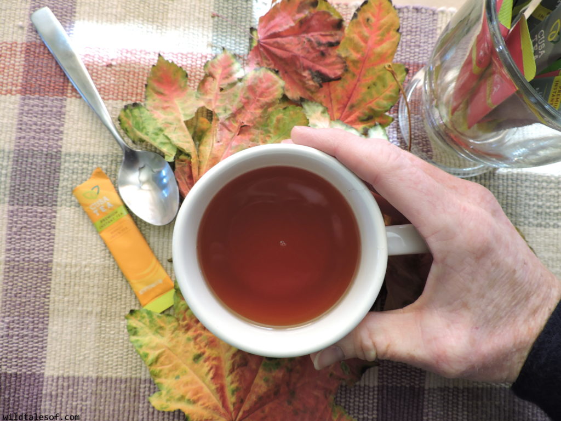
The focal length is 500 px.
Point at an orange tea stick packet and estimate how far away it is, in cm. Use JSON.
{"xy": [125, 242], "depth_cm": 28.9}
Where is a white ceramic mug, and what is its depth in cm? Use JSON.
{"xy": [345, 306], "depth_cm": 23.8}
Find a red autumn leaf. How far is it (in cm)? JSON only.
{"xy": [213, 120], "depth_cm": 28.2}
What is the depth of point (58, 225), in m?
0.293
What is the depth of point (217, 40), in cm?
30.2
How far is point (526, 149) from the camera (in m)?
0.255
